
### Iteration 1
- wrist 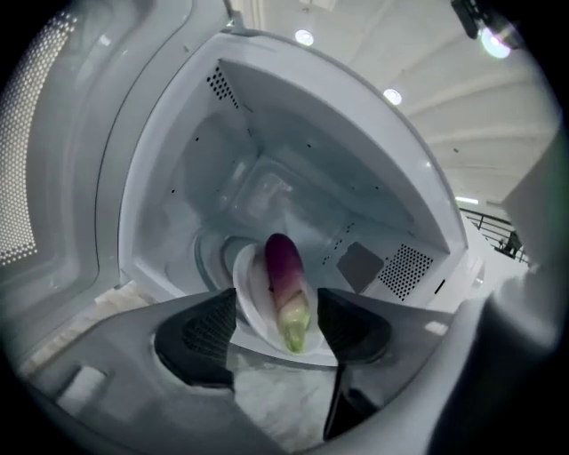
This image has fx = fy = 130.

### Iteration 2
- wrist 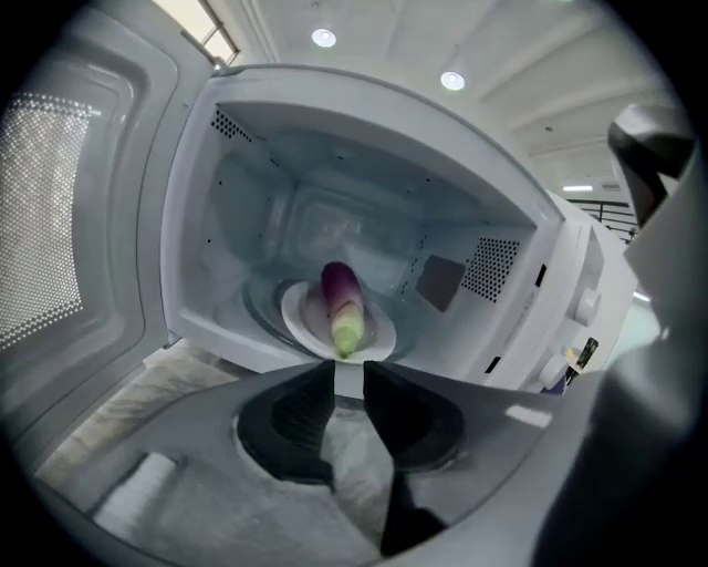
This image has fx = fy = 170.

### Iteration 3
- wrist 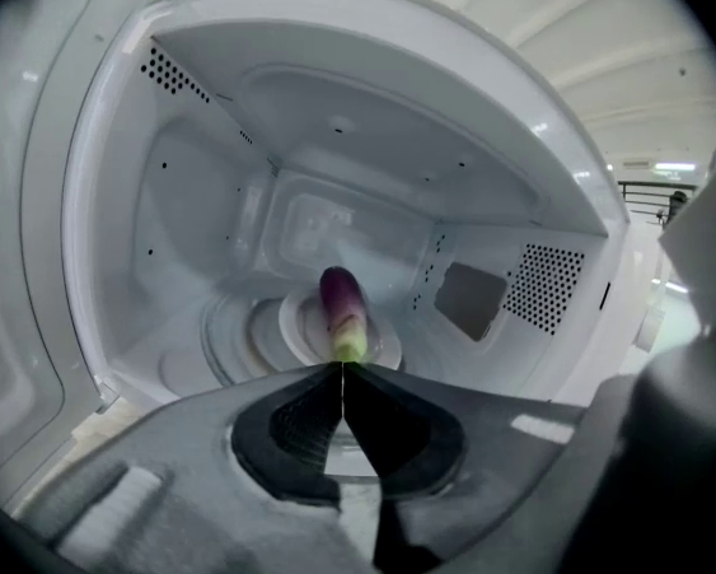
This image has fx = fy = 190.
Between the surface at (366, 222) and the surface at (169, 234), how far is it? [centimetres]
Approx. 26.2cm

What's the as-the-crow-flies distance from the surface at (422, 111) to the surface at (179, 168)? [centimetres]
Approx. 15.8cm

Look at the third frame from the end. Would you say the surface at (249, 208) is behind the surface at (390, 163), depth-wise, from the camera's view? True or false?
True

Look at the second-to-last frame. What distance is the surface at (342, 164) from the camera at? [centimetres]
Approx. 19.3cm

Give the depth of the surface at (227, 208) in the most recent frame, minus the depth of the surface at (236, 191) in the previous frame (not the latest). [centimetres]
3.2cm

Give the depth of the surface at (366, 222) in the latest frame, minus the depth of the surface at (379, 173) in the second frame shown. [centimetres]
11.0cm

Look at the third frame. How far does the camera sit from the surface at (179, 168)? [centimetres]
Approx. 8.9cm

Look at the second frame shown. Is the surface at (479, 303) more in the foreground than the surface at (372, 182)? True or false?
True

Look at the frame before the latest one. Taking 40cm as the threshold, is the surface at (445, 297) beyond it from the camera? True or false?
False

